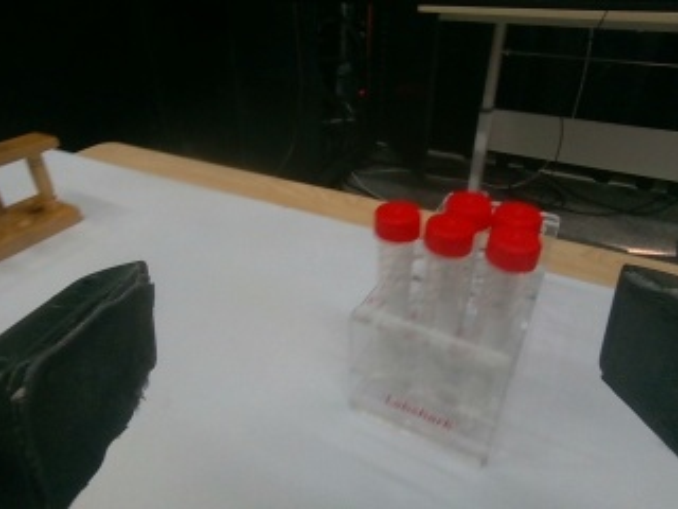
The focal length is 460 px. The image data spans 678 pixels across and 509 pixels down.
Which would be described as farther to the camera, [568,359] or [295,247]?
[295,247]

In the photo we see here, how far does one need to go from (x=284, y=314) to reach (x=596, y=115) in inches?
72.43

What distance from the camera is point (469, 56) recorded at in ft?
6.578

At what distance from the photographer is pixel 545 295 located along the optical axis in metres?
0.356

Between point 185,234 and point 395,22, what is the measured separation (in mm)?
1750

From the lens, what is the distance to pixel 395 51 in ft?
6.252

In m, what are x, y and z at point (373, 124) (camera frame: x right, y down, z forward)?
(0.164, -0.620, 2.192)

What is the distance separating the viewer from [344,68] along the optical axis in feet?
6.590

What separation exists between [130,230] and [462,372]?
0.353 metres

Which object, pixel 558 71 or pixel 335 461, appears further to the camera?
pixel 558 71

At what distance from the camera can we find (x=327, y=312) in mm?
340

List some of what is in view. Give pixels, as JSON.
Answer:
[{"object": "clear rack", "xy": [437, 367]}]

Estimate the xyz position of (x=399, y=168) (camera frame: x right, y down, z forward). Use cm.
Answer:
(27.8, -39.8, 214.2)

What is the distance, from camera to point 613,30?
1572mm

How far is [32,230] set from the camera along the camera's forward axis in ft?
1.367

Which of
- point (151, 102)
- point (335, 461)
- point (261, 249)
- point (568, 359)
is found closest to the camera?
point (335, 461)

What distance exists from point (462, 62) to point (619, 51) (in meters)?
0.618

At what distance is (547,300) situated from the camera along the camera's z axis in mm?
353
